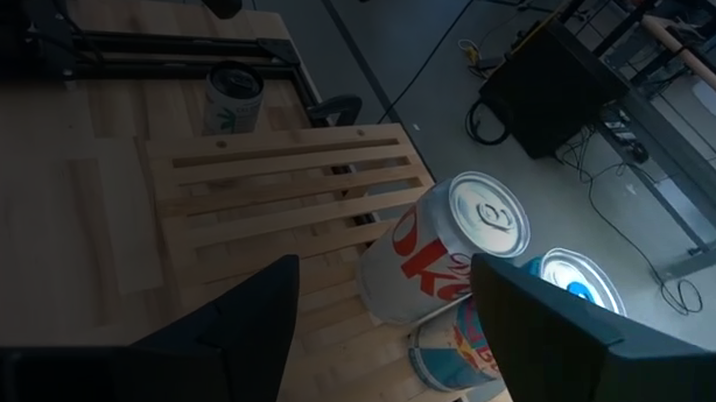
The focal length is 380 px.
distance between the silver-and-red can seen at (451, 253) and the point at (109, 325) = 34 cm
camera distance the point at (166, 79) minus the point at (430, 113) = -170 cm
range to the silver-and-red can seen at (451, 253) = 20 cm
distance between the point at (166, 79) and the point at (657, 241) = 289 cm
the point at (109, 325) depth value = 36 cm
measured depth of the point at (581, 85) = 202 cm
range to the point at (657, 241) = 240 cm
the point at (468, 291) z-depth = 22 cm
